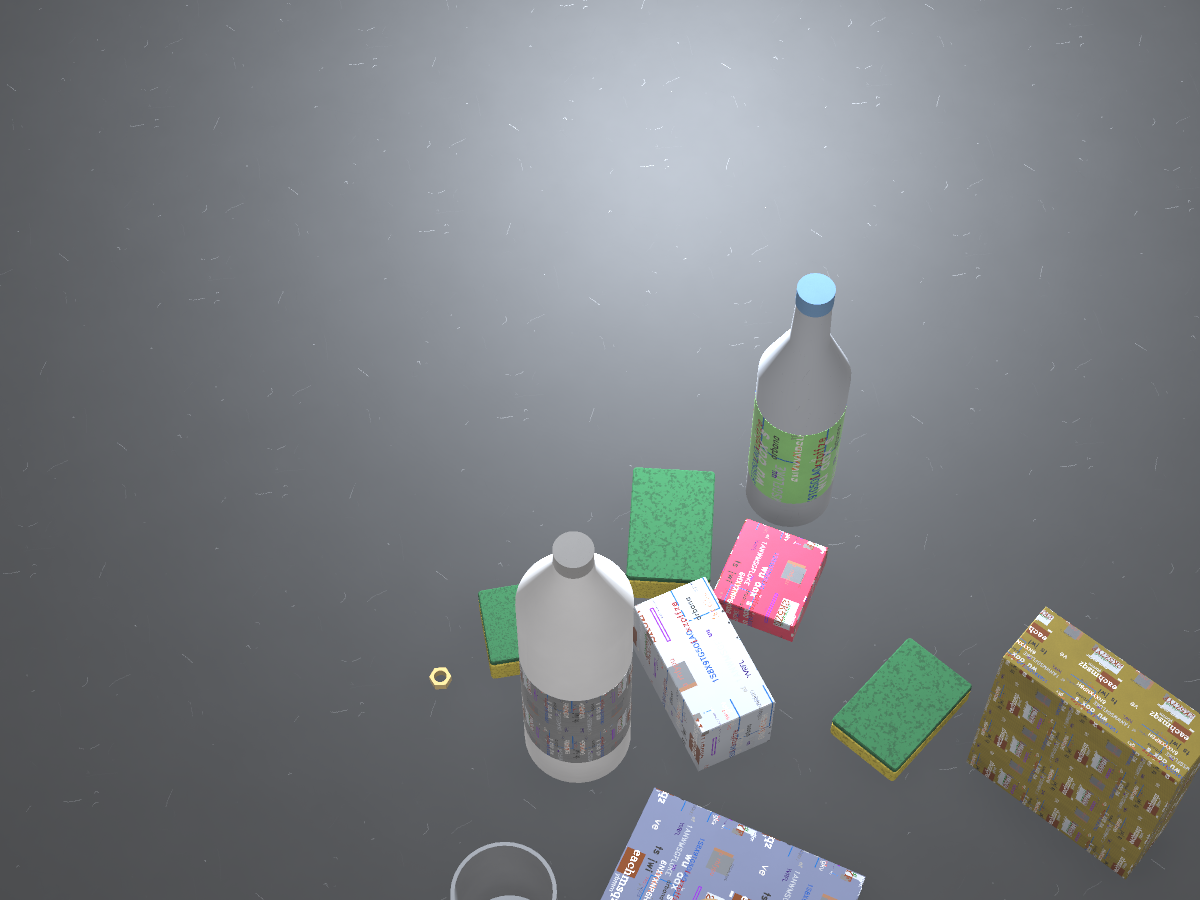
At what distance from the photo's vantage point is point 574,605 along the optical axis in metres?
1.569

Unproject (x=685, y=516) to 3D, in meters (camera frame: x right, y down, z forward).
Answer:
(0.074, 0.057, 1.878)

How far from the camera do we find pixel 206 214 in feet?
6.894

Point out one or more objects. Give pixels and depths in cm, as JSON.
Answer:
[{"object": "box", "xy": [1087, 742], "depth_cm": 163.3}, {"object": "sponge", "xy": [669, 529], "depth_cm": 187.1}]

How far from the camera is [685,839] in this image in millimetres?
1740

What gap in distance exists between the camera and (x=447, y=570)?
74.54 inches

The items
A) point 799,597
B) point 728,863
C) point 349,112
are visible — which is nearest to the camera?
point 728,863

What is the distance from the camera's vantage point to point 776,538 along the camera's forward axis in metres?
1.878

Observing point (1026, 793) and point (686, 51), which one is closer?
point (1026, 793)

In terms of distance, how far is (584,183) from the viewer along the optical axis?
2121 mm

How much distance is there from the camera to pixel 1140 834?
1673mm

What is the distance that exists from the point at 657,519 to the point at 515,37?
60.7 centimetres

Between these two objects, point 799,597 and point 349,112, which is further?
point 349,112

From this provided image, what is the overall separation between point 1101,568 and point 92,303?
955 millimetres

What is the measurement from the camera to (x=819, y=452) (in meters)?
1.818

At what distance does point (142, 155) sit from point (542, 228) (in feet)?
1.326

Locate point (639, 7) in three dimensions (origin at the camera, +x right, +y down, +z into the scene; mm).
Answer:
(41, -455, 2243)

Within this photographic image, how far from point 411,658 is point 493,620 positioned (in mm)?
80
